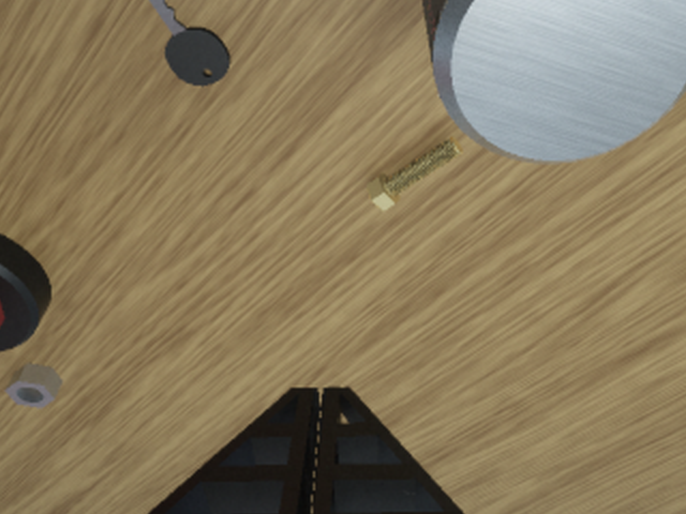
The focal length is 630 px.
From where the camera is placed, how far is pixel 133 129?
305 mm

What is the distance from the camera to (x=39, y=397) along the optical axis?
44.2 centimetres

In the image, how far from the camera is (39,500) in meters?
0.558

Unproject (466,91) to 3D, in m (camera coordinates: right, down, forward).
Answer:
(0.030, -0.040, 0.147)

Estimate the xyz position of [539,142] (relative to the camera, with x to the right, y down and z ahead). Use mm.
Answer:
(50, -29, 157)

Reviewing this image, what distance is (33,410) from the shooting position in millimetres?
471

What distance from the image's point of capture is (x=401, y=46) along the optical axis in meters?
0.267

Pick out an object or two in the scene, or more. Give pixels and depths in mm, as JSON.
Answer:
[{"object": "can", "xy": [549, 1], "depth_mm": 130}, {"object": "nut", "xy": [33, 386], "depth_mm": 427}, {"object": "bolt", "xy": [410, 174], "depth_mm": 302}, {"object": "key", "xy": [189, 46], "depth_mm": 269}]

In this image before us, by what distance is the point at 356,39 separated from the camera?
0.873 ft

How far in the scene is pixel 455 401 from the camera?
17.79 inches

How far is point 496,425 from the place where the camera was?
471 millimetres
